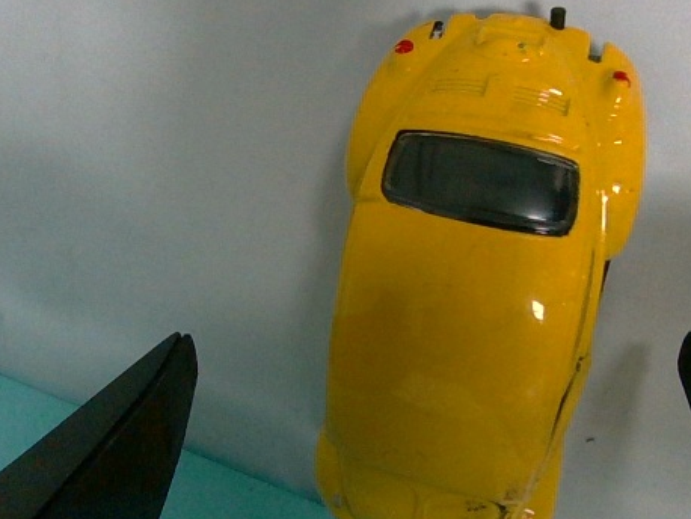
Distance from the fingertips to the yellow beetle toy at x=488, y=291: 2.6cm.
